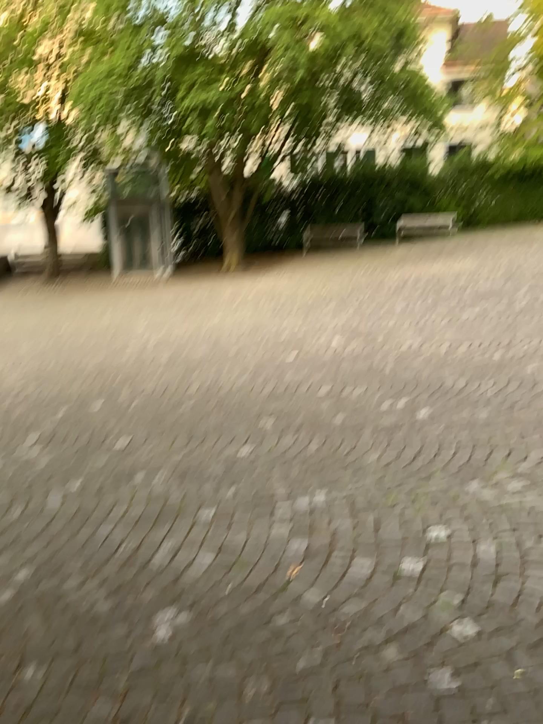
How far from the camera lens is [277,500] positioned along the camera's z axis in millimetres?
3414

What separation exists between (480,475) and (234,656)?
186cm

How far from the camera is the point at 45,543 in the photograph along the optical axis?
10.5 feet

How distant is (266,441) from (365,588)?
1873 mm

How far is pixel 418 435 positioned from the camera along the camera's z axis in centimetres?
418

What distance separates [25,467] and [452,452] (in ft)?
9.65

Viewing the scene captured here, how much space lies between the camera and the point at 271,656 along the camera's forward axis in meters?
2.26

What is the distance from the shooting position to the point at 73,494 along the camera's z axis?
3730mm

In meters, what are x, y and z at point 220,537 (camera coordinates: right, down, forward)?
(-0.27, 0.91, 3.08)

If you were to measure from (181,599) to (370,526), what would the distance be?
1.01 metres

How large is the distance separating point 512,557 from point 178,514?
1.73m

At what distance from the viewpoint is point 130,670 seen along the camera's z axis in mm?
2258

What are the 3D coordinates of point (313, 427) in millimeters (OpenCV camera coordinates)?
(311, 506, 4539)

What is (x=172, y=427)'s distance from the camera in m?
4.84

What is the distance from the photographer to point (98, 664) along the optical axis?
7.55 feet

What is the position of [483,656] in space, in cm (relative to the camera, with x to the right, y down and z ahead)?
(75, 106, 215)

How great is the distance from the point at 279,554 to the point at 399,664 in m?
0.85

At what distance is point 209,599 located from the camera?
2.61 meters
